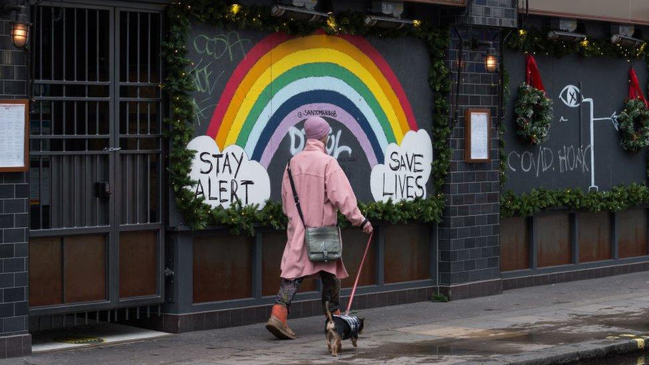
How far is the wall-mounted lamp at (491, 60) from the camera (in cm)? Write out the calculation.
Endpoints: (490, 51), (492, 72)
Real span ≈ 26.6 cm
Span in pixels = sqrt((492 - 490)^2 + (72 - 51)^2) = 21 px
Focal length ≈ 1180 px
Distance from the camera = focal length * real span / span in pixels = 1180 * 26.6 / 21 = 1494.7 cm
